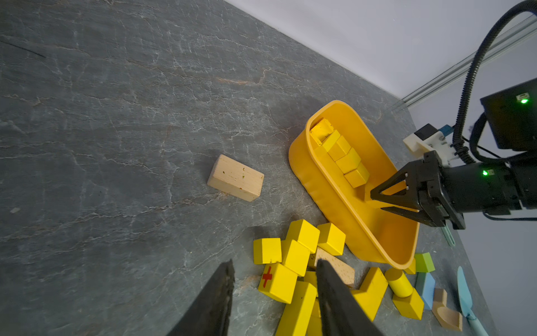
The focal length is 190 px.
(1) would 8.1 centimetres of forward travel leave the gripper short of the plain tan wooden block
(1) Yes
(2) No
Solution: 1
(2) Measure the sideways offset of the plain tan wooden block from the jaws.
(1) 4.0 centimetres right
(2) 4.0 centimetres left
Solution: 2
